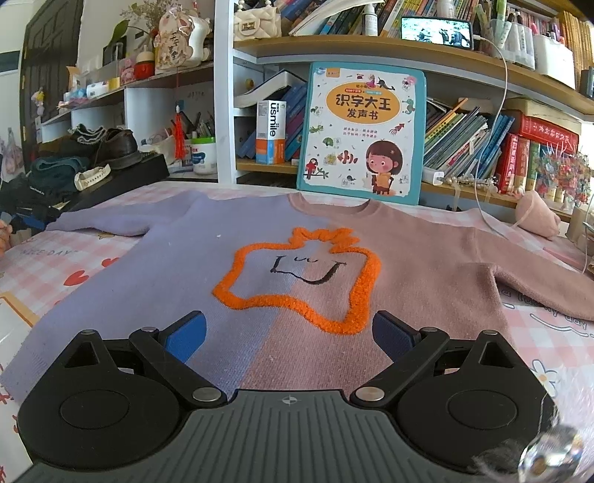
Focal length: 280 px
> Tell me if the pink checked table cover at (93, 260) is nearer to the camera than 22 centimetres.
no
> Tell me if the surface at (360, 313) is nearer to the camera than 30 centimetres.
yes
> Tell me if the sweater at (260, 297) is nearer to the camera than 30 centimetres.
yes
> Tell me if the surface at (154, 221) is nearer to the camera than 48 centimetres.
yes
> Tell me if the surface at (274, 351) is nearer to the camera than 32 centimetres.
yes
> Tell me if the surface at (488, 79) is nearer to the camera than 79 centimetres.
yes
